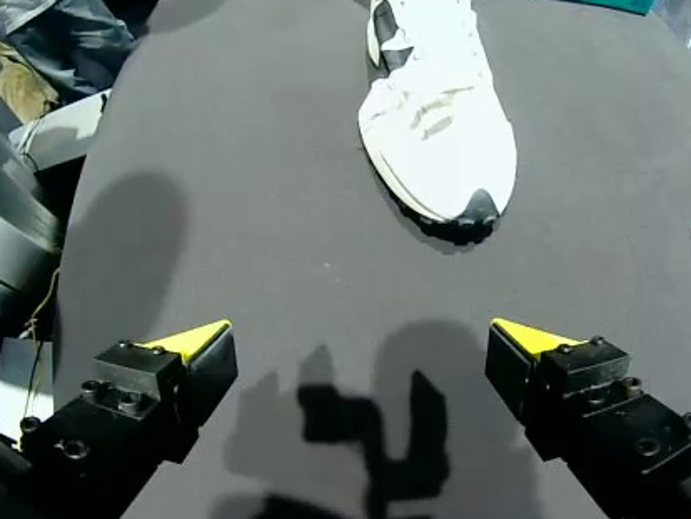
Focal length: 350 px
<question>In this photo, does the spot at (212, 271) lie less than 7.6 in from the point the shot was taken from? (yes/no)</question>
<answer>No</answer>
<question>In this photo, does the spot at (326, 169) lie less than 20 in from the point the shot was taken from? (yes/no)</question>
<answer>Yes</answer>
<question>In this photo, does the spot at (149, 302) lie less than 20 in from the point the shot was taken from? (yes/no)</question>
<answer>Yes</answer>
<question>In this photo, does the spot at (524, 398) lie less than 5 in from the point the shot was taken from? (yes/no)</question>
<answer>Yes</answer>
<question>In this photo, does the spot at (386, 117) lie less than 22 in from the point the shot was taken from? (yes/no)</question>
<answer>Yes</answer>
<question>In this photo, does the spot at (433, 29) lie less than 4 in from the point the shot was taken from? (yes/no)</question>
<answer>No</answer>
